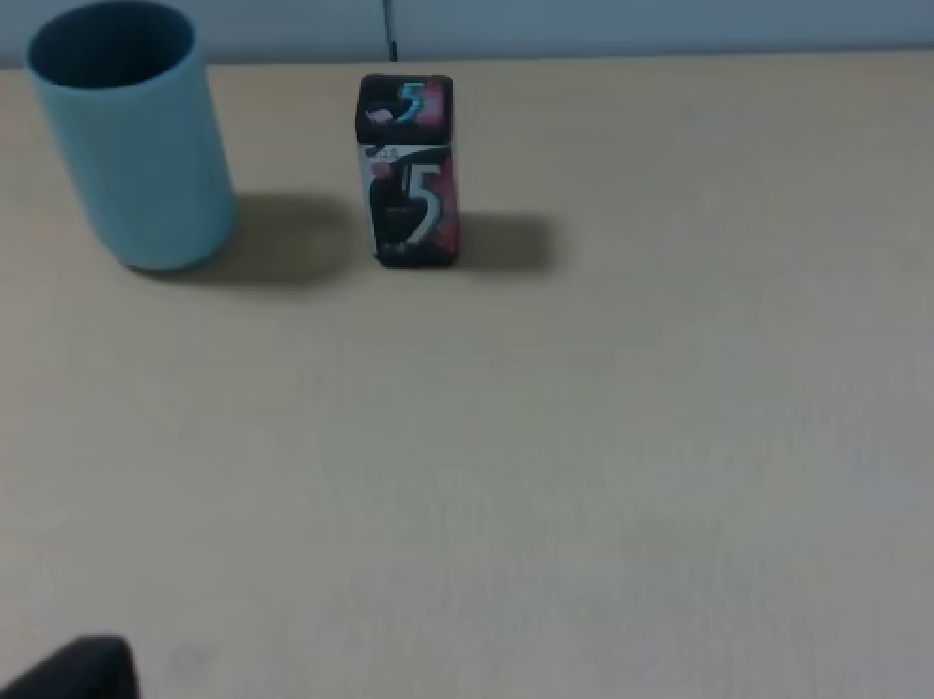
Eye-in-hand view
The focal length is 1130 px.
Query: Please work out how wide the box is. (in millimetres)
Result: 41 millimetres
Query: Find the depth of the box. (in millimetres)
Result: 506 millimetres
Query: What's the biggest dimension of the box? (in millimetres)
Result: 88 millimetres
